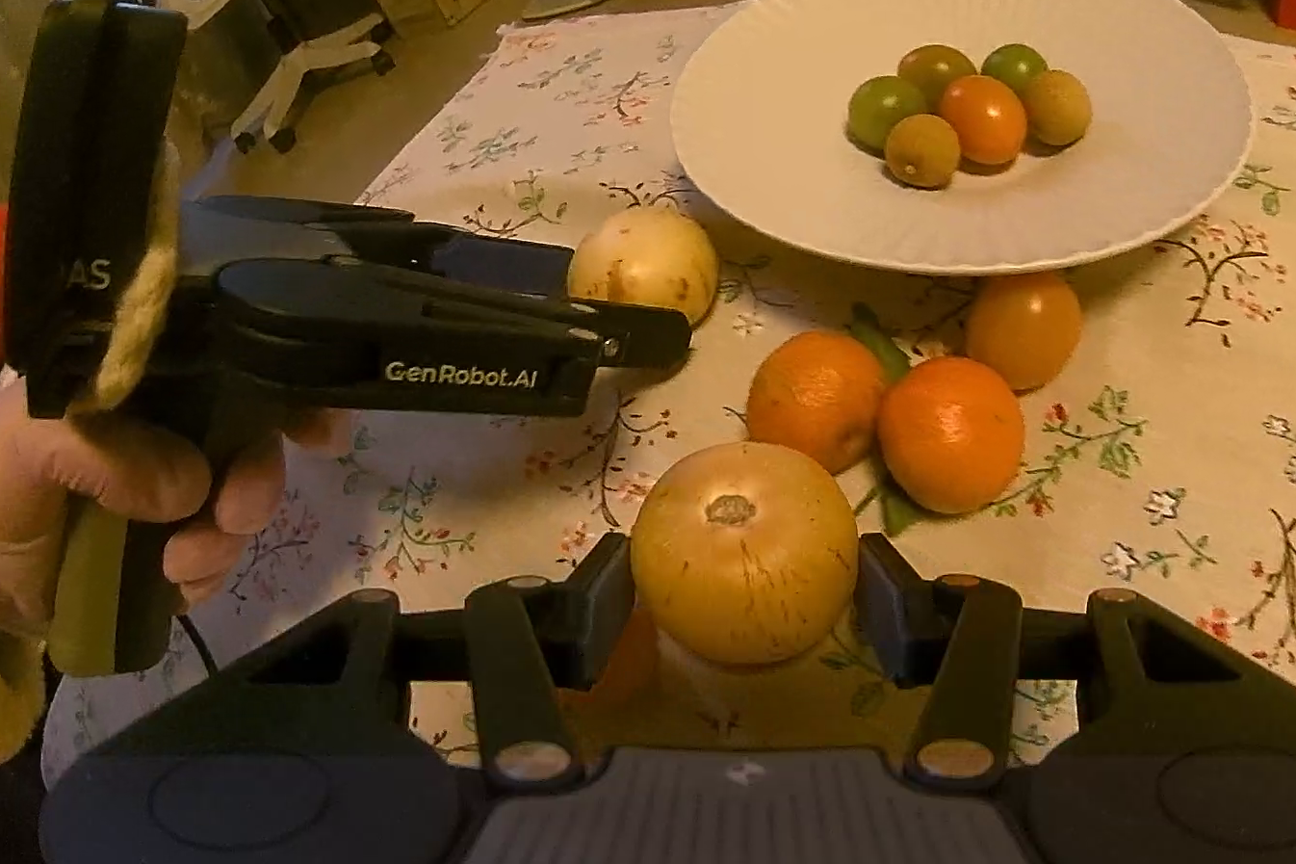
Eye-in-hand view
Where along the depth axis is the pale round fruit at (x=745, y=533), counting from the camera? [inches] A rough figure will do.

5

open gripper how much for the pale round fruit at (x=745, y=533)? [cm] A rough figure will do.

4

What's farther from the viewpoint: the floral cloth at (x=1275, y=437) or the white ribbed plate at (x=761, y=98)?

white ribbed plate

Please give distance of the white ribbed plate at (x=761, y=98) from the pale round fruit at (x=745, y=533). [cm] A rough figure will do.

19

